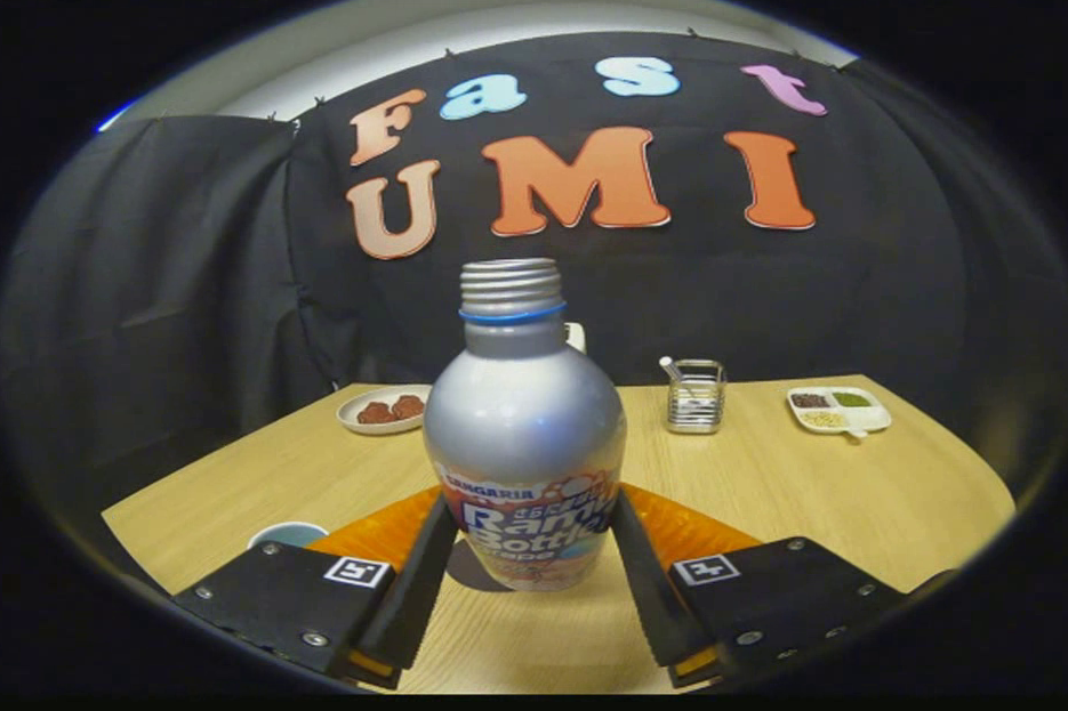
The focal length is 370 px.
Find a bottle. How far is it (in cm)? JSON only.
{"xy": [526, 437], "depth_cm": 9.4}
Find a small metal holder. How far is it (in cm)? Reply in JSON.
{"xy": [695, 396], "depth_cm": 47.7}
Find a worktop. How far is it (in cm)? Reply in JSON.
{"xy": [811, 482], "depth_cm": 29.2}
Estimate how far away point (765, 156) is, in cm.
53.7
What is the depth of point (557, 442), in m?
0.095
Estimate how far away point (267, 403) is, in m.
0.916
